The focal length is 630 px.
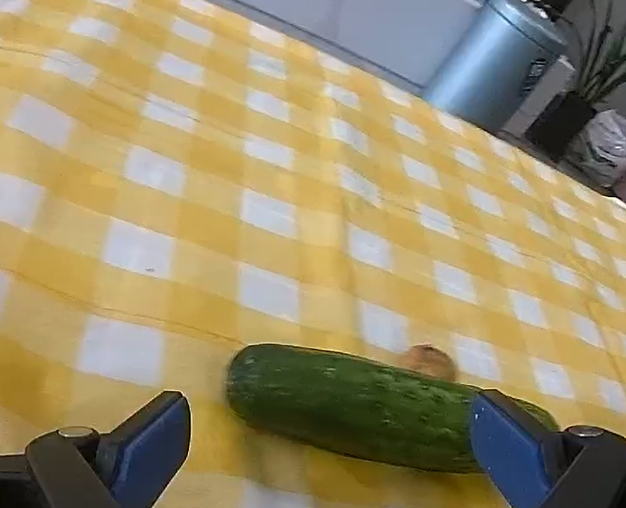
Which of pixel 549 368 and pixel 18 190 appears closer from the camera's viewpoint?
pixel 18 190

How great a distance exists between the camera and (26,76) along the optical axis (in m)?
0.303

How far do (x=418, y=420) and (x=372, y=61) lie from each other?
1641mm

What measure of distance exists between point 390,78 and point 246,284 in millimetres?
1592

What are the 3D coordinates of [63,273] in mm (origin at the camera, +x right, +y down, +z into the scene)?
(-98, 7, 236)

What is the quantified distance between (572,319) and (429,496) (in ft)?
0.744

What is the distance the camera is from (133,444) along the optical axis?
0.351ft

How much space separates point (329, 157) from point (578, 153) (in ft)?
6.323

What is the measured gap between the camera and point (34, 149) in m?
0.273

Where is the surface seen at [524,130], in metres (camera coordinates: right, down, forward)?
(0.686, -0.401, 1.957)

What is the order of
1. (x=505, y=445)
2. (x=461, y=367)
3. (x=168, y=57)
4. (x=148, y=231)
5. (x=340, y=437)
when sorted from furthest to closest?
1. (x=168, y=57)
2. (x=461, y=367)
3. (x=148, y=231)
4. (x=340, y=437)
5. (x=505, y=445)

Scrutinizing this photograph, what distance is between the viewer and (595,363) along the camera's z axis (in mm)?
400

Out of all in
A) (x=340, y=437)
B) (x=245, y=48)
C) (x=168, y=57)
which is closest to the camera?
(x=340, y=437)

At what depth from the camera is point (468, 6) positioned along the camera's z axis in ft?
5.378

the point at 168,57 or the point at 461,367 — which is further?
the point at 168,57

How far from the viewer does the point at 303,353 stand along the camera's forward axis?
0.750ft

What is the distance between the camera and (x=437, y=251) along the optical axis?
39.3cm

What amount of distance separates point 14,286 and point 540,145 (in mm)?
2061

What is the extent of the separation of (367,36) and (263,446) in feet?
5.336

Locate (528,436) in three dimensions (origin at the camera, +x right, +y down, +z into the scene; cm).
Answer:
(3.9, 3.3, 10.7)

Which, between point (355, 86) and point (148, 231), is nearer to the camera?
point (148, 231)

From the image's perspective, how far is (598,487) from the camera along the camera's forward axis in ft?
0.259

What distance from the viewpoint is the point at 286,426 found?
0.223 m
